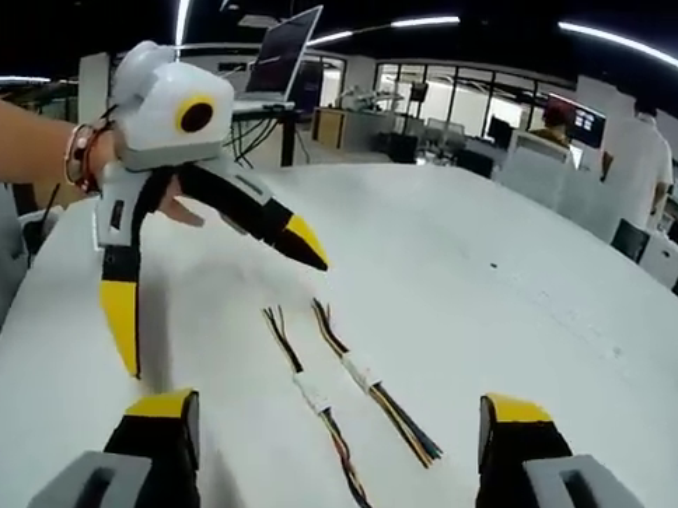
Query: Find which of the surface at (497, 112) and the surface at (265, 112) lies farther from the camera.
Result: the surface at (497, 112)
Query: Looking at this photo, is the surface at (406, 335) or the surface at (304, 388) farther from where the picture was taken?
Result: the surface at (406, 335)
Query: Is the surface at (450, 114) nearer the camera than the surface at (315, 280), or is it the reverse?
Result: the surface at (315, 280)
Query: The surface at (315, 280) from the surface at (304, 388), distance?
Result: 12.6 cm
